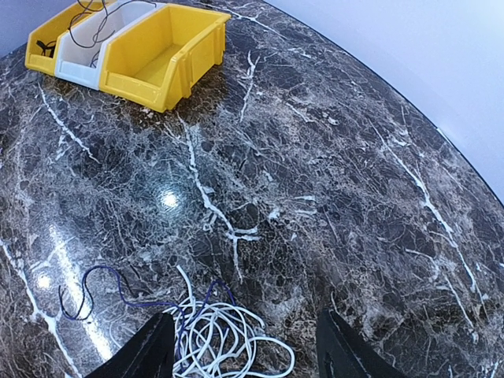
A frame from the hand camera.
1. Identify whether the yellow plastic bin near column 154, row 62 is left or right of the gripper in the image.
Left
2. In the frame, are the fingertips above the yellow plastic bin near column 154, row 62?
No
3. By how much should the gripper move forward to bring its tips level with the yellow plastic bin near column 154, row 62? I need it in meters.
Approx. 0.376 meters
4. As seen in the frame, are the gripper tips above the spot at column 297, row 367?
Yes
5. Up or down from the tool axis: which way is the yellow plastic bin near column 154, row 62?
Up
